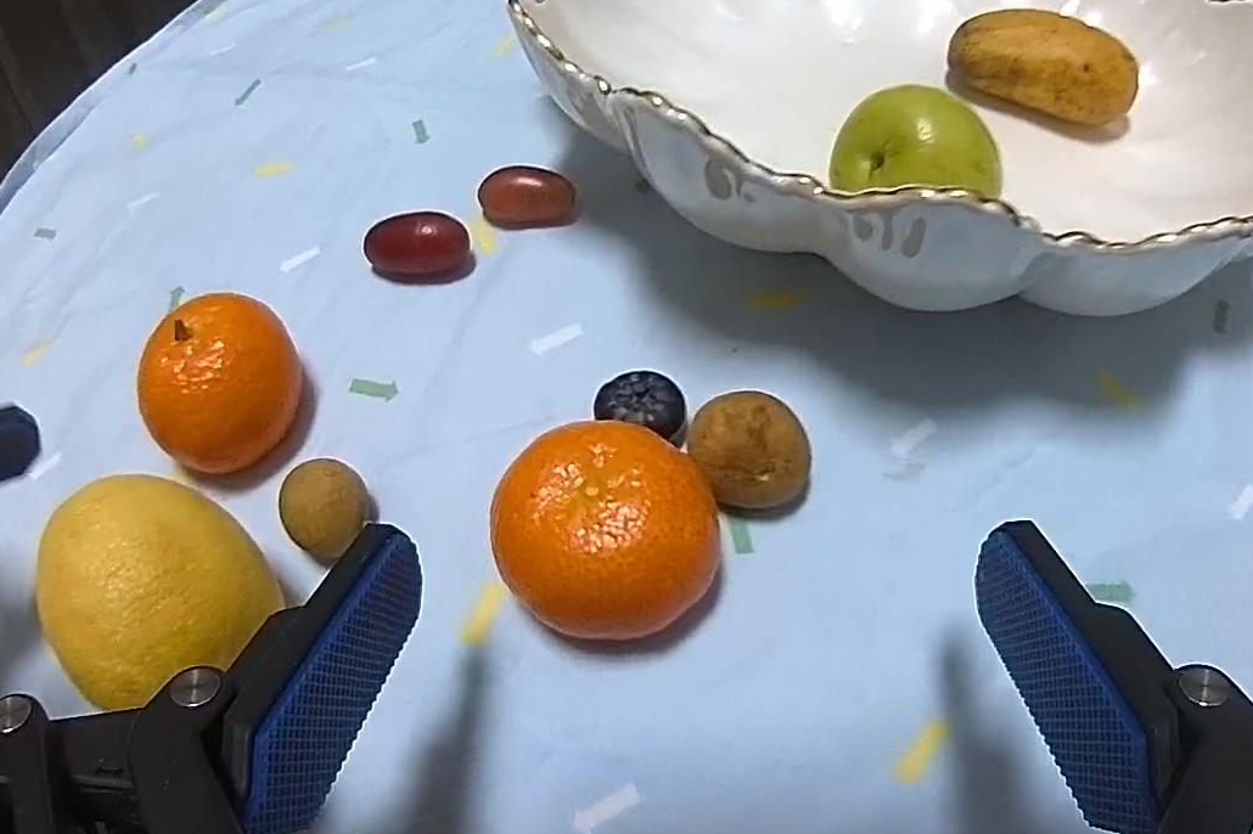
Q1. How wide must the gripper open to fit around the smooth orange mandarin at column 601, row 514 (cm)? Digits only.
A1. 4.4

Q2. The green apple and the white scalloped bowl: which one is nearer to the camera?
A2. green apple

